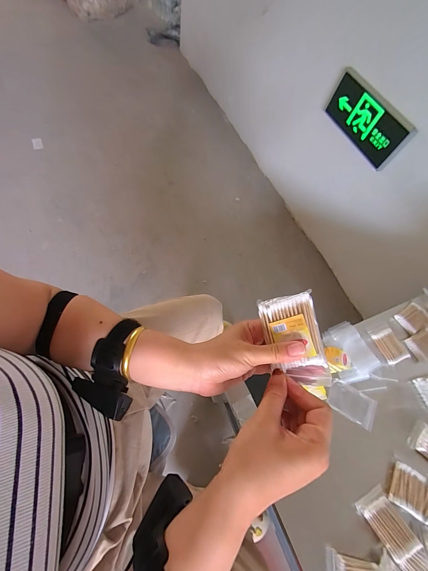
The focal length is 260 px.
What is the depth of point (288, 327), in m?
0.27
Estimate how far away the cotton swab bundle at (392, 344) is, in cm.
61.7
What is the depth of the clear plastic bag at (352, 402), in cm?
56.0
